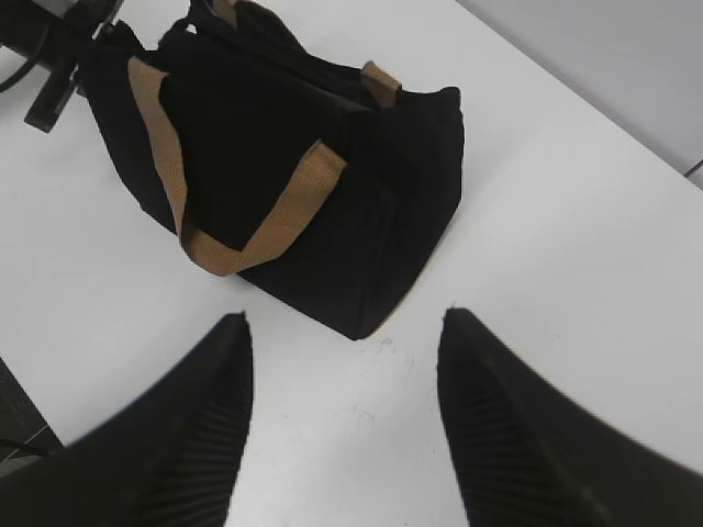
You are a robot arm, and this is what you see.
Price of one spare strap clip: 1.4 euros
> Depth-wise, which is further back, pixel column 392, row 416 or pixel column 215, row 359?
Pixel column 392, row 416
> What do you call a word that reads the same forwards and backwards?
A palindrome
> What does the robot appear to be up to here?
It seems to be handling a black fabric bag on a table, though the exact goal isn't clear.
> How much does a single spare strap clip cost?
One spare strap clip costs 1.4 euros.
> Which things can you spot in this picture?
I can see a black bag with tan straps, a white surface, two dark gripper fingers and a black mechanical-looking part at the upper left.
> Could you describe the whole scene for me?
A black fabric bag with tan straps lies on a plain white surface. Two dark, blurry gripper fingers reach in from the bottom of the view, and a black mechanical-looking part touches or sits beside the bag at the upper left.
